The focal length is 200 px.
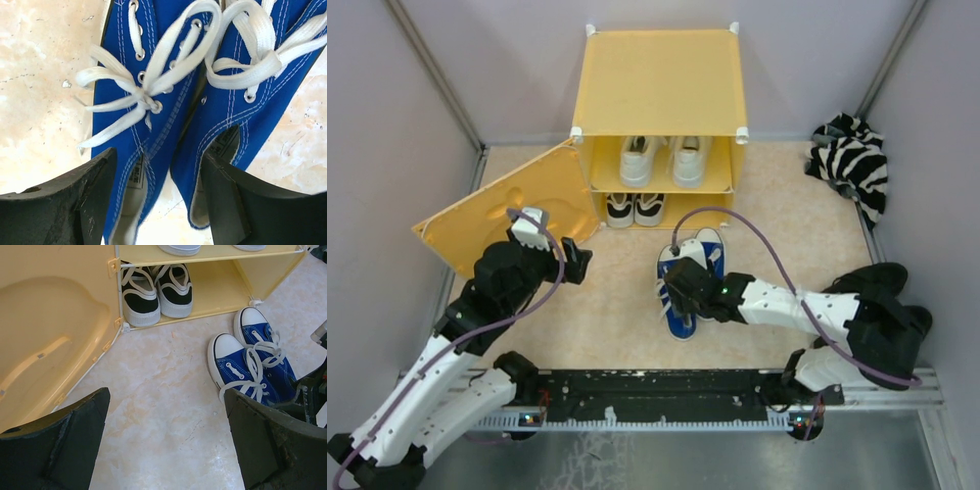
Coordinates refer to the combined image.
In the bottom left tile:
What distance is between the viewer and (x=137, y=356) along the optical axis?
407 millimetres

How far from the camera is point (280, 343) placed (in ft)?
1.58

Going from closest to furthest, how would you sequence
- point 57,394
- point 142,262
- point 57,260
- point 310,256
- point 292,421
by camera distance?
1. point 292,421
2. point 57,260
3. point 142,262
4. point 57,394
5. point 310,256

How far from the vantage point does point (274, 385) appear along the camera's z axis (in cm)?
37.7

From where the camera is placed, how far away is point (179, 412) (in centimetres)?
38.2

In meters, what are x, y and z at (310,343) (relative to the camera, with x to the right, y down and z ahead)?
(0.367, -0.063, 0.502)

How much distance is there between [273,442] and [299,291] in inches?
25.25

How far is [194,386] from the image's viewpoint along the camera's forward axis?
40.6 centimetres

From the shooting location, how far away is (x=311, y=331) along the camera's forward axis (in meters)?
0.52

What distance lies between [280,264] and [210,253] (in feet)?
0.65

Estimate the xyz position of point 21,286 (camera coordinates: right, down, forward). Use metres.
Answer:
(-0.126, -0.071, 0.172)

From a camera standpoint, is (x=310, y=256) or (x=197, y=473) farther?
(x=310, y=256)

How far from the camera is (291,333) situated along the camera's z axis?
1.649 ft

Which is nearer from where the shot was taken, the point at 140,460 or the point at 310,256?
the point at 140,460

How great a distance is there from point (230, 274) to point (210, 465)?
471mm

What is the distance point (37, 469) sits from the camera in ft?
0.23

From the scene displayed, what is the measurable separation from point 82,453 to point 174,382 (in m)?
0.30
